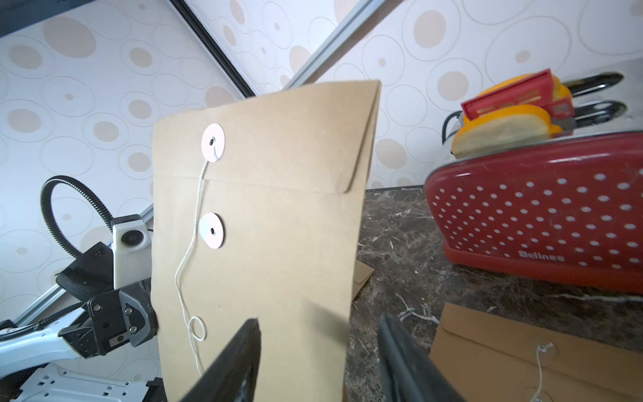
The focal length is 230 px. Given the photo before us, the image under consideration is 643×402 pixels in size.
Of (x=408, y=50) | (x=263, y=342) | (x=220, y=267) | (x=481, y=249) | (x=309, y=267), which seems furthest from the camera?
(x=408, y=50)

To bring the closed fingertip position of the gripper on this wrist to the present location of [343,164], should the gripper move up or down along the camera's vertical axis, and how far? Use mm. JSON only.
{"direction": "up", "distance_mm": 65}

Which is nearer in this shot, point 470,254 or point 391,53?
point 470,254

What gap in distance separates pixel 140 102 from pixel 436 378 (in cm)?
96.2

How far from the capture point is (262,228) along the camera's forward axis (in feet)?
0.454

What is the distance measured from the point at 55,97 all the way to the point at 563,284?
1.162 meters

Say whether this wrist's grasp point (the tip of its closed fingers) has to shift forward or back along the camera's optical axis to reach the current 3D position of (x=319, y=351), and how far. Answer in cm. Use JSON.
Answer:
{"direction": "forward", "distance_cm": 2.4}

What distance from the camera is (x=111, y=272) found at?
1.065 ft

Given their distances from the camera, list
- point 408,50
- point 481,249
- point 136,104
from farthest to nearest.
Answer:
1. point 136,104
2. point 408,50
3. point 481,249

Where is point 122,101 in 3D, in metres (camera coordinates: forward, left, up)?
(0.698, 0.617, 0.285)

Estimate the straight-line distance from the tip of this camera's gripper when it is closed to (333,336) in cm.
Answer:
2.3

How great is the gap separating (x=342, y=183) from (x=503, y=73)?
1.551 feet

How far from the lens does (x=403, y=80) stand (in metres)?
0.512

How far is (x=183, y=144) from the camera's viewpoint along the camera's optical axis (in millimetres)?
192

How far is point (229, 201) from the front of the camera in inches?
6.20

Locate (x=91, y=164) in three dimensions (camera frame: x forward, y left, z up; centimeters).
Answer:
(65.7, 67.0, 9.6)

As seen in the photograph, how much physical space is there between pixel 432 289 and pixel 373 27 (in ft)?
1.641

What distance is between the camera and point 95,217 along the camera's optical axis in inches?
25.93

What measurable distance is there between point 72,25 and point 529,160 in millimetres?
1096

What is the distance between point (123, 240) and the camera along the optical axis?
0.275 metres

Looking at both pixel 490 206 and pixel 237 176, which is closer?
pixel 237 176

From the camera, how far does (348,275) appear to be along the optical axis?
10.4 centimetres

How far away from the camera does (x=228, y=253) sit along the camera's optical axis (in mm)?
162

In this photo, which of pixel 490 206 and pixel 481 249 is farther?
pixel 481 249

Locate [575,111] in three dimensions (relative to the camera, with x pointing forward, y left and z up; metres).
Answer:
(0.236, -0.268, 0.087)

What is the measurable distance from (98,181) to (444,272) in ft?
3.079

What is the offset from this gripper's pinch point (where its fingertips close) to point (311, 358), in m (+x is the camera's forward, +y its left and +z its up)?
(0.028, 0.006, -0.031)
